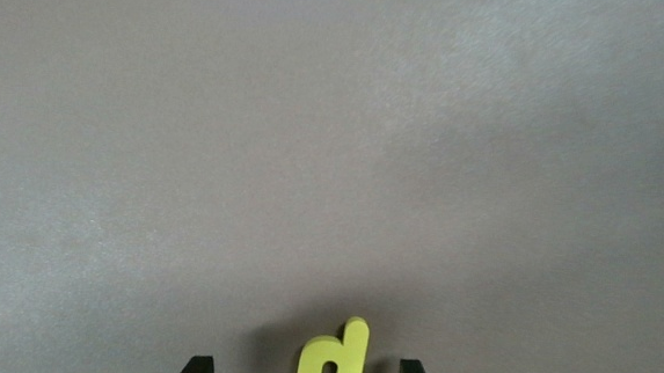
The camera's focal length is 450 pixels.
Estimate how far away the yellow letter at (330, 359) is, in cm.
16.2
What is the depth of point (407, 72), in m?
0.165
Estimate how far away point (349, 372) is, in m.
0.163
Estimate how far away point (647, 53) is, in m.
0.163
